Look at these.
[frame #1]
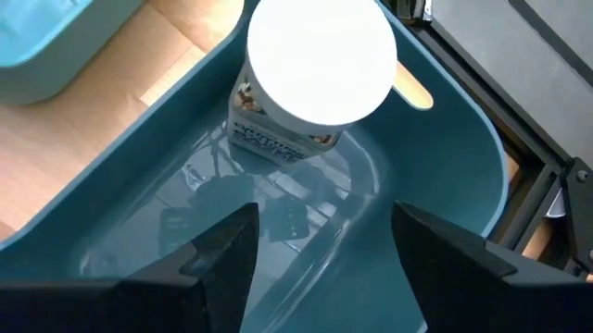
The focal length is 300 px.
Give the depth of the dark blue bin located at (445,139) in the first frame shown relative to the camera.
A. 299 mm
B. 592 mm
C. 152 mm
C
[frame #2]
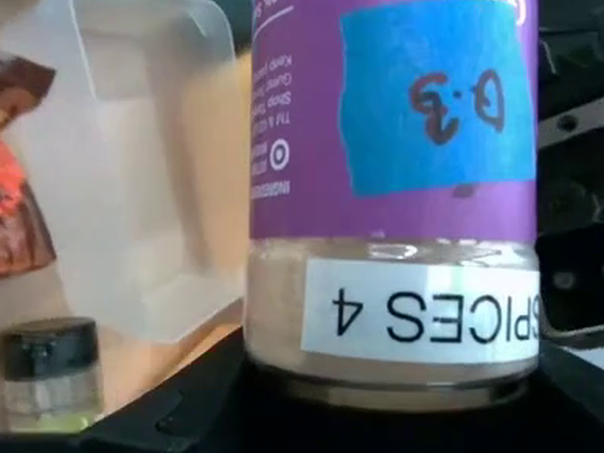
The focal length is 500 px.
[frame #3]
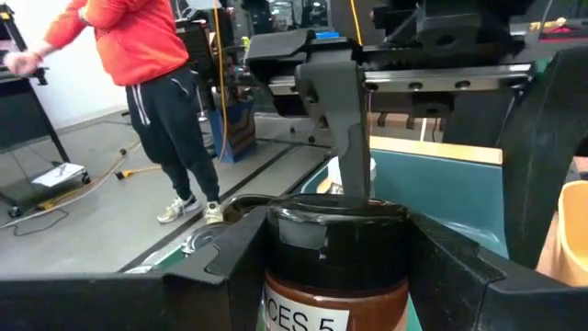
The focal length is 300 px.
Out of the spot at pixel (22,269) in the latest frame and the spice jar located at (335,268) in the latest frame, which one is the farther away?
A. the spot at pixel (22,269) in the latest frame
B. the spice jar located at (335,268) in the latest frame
A
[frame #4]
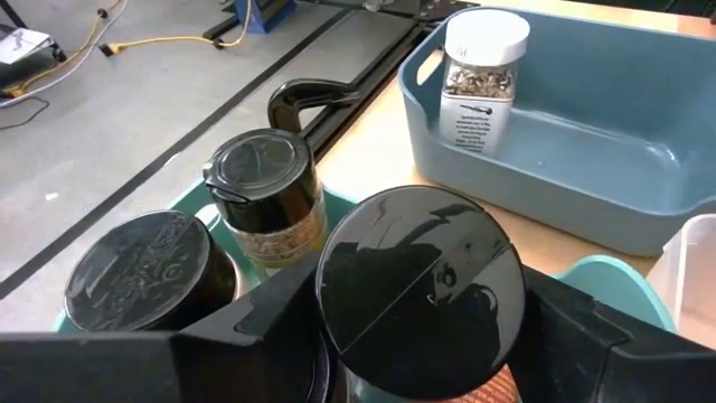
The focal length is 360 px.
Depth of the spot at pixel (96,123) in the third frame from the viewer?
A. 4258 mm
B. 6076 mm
A
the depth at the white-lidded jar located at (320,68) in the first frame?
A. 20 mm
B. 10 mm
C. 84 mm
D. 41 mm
C
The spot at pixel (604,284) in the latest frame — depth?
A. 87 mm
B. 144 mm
B
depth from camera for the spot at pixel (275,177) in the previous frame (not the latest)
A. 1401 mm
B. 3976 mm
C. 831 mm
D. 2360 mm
D
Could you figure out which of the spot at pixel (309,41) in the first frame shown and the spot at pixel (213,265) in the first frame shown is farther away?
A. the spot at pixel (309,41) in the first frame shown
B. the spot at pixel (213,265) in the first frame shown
A
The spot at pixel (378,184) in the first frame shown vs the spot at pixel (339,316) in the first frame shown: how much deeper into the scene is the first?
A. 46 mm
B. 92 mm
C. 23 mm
A
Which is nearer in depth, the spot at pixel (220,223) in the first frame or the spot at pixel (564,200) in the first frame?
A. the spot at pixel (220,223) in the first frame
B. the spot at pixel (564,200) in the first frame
A
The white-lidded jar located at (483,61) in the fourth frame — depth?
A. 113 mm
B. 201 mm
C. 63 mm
B
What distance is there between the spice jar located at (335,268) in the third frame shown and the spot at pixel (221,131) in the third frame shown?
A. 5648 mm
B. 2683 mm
B
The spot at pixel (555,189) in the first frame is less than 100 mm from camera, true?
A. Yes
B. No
B
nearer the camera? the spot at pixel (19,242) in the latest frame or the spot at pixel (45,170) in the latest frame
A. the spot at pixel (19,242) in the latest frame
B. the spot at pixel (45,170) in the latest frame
A
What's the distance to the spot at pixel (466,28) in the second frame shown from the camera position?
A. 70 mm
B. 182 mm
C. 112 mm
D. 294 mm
A
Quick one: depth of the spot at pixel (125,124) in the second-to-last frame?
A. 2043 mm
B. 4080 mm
B
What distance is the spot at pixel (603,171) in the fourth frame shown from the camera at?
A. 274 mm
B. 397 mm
A
